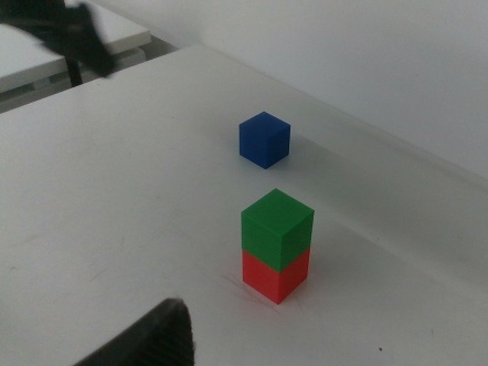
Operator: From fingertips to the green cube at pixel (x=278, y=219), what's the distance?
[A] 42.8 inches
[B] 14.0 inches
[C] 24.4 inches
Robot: [B] 14.0 inches
